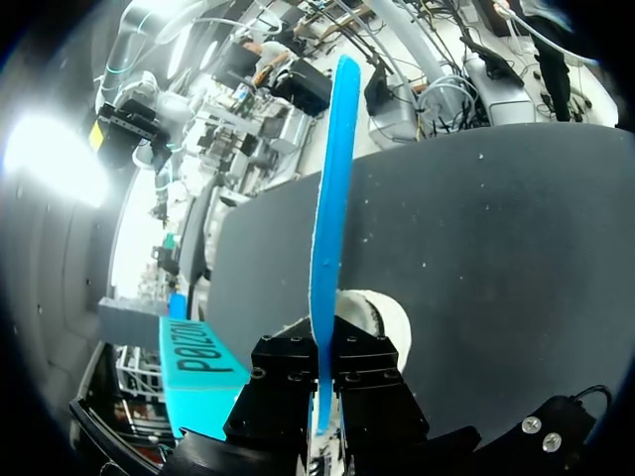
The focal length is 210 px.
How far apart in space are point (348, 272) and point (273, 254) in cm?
15.9

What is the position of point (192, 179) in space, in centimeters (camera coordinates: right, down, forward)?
(-303.3, -148.5, 397.6)

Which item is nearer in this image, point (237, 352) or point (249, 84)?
point (237, 352)

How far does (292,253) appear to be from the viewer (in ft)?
0.951

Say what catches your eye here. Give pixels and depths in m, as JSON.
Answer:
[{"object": "shoe", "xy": [384, 319], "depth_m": 0.130}, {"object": "insole", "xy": [331, 198], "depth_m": 0.073}]

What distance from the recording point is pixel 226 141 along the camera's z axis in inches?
125.49

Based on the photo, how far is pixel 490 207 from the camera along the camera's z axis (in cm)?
12.1

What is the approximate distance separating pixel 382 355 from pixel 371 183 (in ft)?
0.599

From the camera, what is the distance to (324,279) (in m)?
0.078

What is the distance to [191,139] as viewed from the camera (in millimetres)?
2720

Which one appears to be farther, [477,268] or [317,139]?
[317,139]

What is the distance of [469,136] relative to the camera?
14.0cm

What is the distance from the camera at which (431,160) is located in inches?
6.62

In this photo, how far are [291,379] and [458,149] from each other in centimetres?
20.9

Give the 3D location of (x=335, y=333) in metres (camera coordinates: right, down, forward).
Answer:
(0.005, 0.040, 0.088)

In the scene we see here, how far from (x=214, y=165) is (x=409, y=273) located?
3933 millimetres

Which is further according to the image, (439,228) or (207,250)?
(207,250)

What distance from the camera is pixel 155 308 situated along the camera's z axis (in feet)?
4.115
